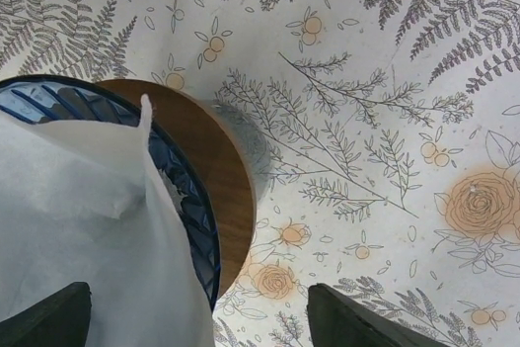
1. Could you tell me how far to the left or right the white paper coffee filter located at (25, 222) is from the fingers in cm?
left by 5.1
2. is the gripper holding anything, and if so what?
nothing clearly gripped; the jaws look open
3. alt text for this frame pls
A gripper reaches over white paper in a dark blue ridged dish on a round wooden board, set on a patterned tablecloth.
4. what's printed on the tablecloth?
flowers, ferns and leafy sprigs
